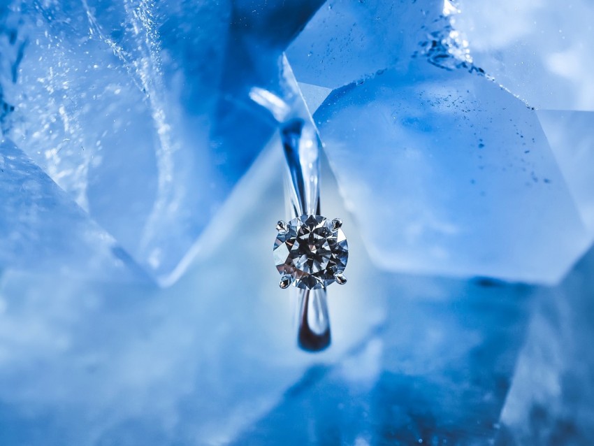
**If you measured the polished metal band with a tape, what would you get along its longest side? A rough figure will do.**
0.02 meters

